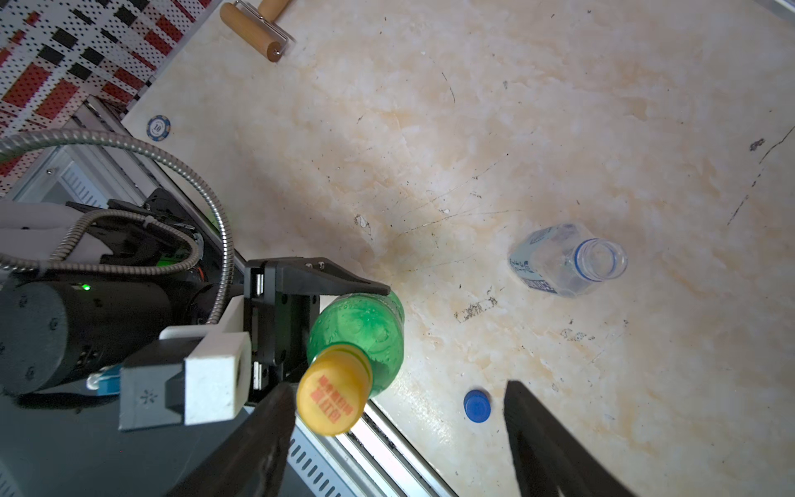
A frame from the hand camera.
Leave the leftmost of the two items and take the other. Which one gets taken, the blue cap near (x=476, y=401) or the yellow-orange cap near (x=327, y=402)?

the blue cap

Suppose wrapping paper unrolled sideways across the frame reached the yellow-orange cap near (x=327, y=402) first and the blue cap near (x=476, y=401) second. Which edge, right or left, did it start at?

left

